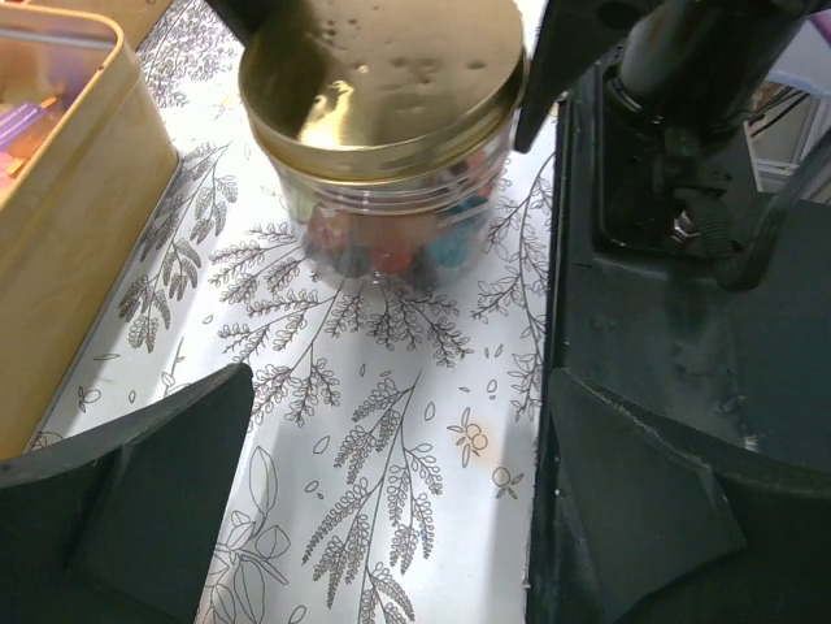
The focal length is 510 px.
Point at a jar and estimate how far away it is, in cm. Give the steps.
Location: (382, 104)
Edge pixels: (260, 144), (509, 144)
Apparent size = 509 - 260 = 249 px
True size: about 7.1 cm
Depth = focal length * true size / apparent size = 510 * 7.1 / 249 = 14.5 cm
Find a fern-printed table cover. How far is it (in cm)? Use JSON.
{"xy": [379, 507], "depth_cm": 15.4}
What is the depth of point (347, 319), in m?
0.187
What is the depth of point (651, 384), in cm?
17.9
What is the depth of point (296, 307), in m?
0.189
